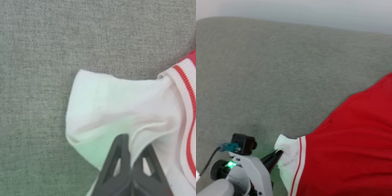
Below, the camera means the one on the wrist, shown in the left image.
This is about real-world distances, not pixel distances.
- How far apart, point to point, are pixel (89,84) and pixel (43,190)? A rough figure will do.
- 5cm
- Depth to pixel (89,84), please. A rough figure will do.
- 13cm
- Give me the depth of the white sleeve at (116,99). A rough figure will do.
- 12cm
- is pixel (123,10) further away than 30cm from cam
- no
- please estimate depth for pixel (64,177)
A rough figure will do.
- 12cm
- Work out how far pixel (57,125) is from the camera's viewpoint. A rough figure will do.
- 13cm
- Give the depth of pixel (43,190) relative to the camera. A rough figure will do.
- 12cm
